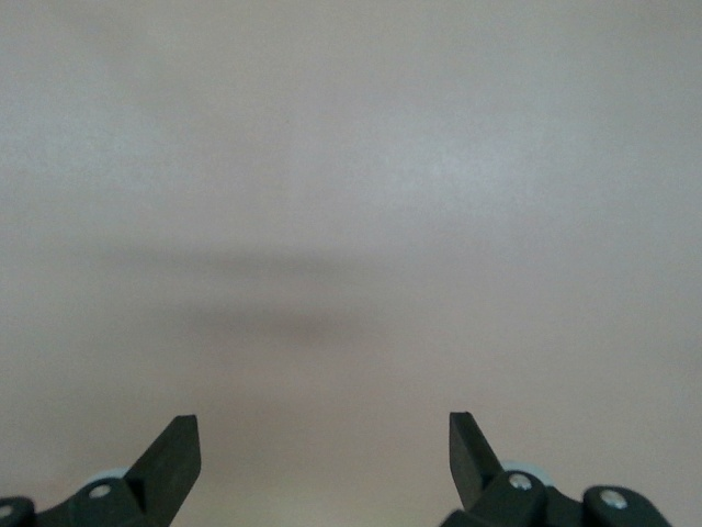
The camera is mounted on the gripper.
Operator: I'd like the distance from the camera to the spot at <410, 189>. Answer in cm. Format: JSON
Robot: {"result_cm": 57.4}
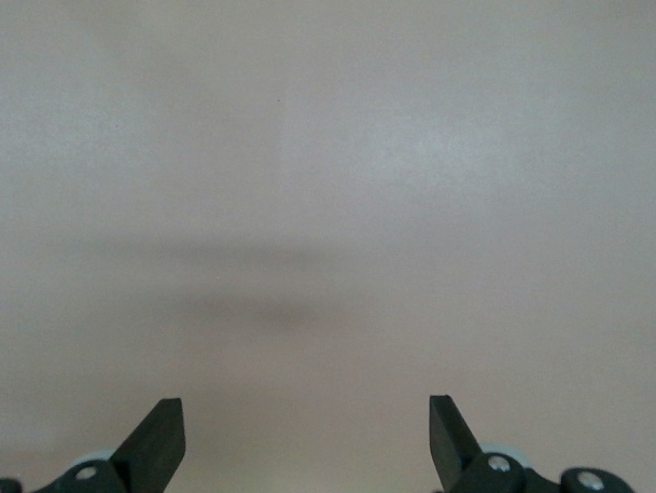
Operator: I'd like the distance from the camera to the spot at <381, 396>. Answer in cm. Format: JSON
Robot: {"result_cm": 64.1}
